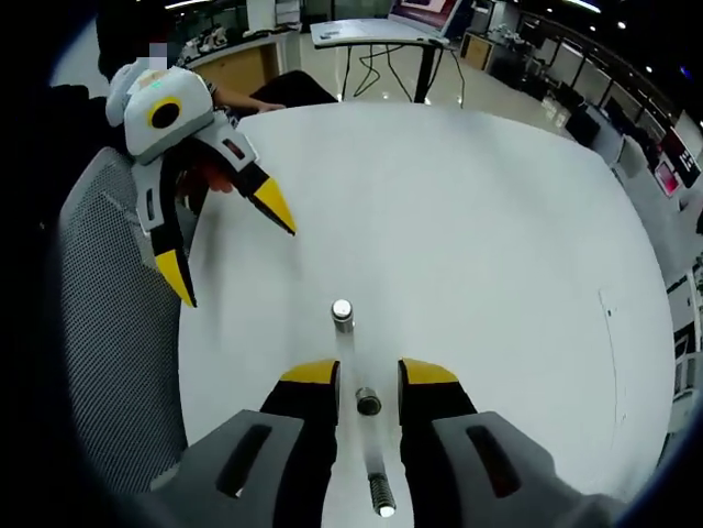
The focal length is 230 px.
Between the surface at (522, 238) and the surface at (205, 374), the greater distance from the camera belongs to the surface at (522, 238).
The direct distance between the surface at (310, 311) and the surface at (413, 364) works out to thirteen centimetres.
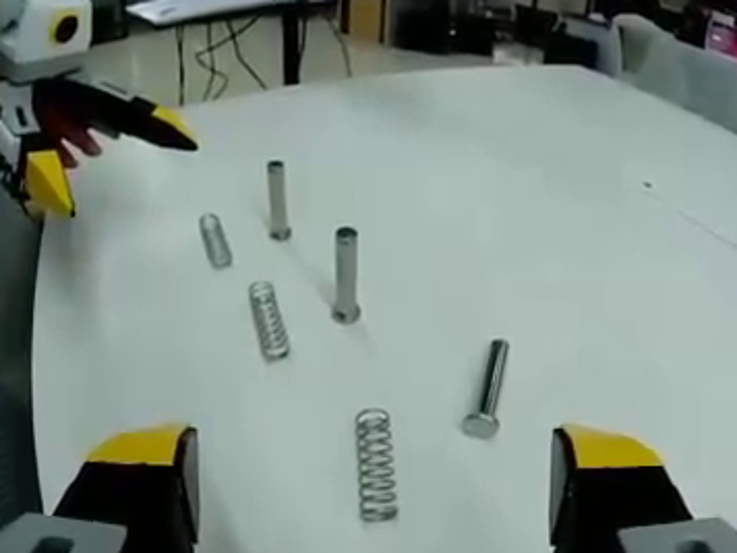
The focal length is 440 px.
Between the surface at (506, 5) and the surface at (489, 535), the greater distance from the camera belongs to the surface at (506, 5).
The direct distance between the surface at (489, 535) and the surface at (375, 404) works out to nine centimetres.
